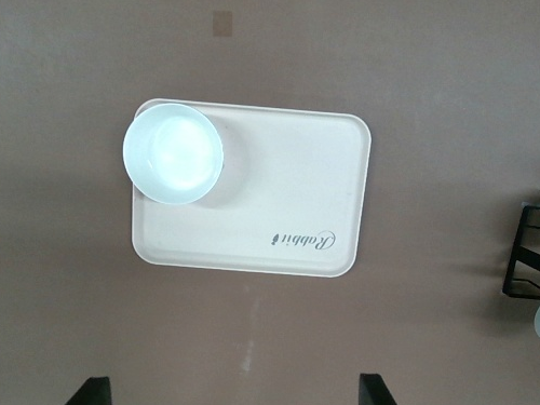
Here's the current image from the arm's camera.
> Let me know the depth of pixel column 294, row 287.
589 mm
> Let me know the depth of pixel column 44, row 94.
539 mm
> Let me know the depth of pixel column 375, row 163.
562 mm
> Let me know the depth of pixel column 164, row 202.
509 mm
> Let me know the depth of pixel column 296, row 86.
543 mm
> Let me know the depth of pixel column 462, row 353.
611 mm
